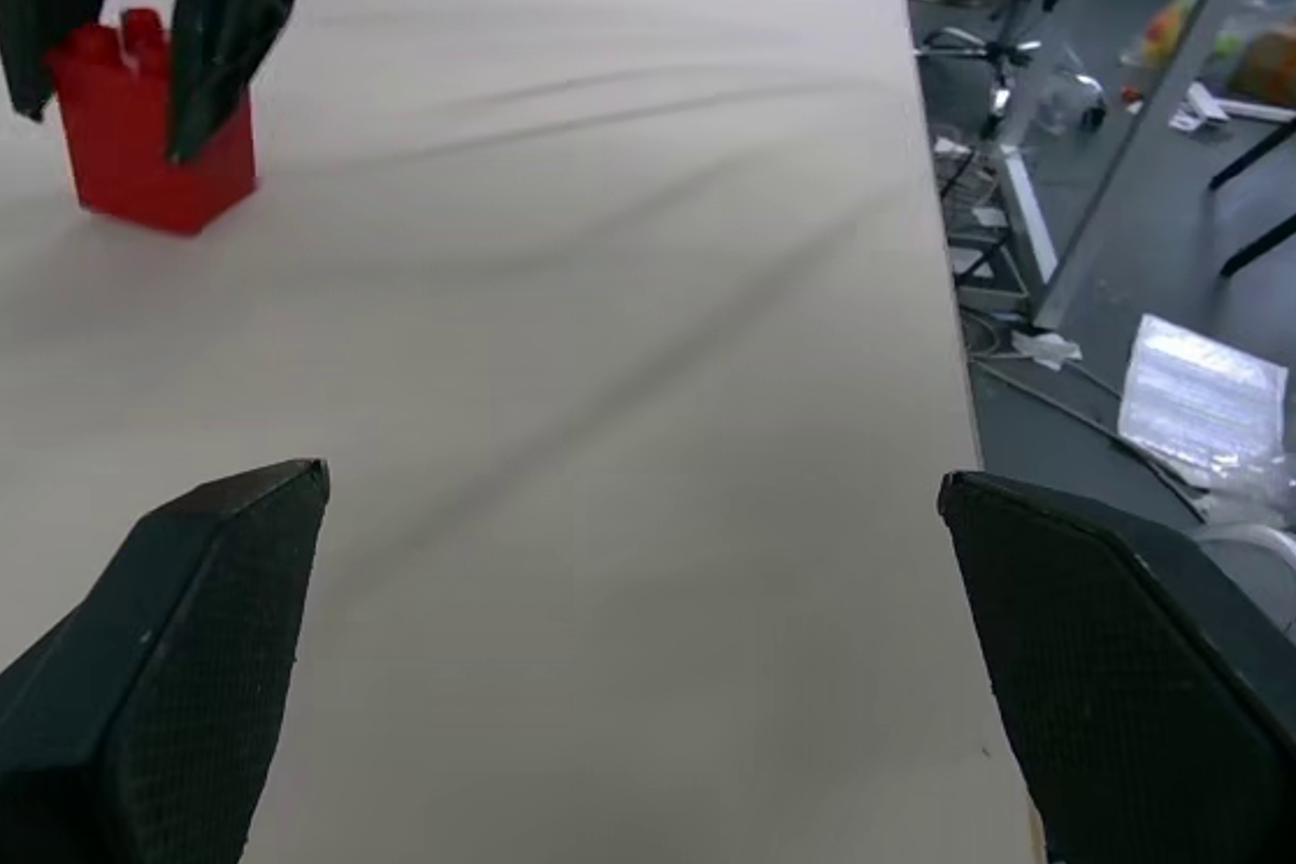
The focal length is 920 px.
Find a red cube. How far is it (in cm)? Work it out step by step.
Pixel: (145, 112)
Opposite edges: (134, 11), (182, 236)
Span in the image = sqrt((182 - 134)^2 + (236 - 11)^2) = 230 px
Physical span ≈ 5.1 cm
Distance from the camera = focal length * physical span / span in the image = 920 * 5.1 / 230 = 20.4 cm
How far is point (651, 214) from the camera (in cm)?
24.8
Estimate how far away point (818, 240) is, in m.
0.243
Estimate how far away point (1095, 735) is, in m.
0.073
